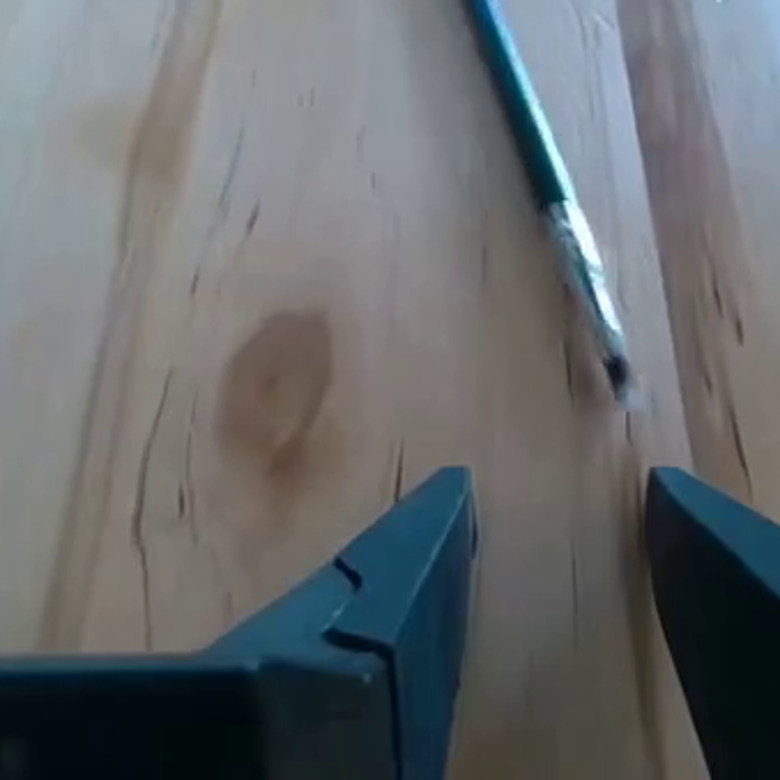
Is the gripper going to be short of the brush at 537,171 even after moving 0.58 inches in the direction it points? yes
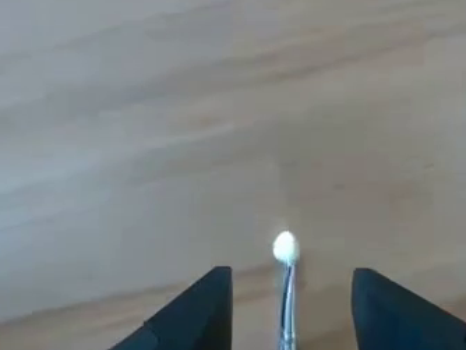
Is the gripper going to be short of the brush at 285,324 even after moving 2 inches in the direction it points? no
